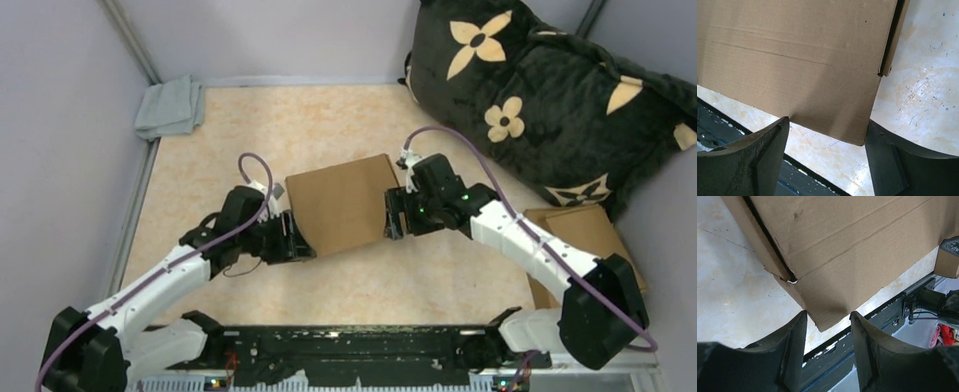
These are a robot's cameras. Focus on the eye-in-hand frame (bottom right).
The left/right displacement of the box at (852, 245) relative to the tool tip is 18 mm right.
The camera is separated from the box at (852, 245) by 136 mm.
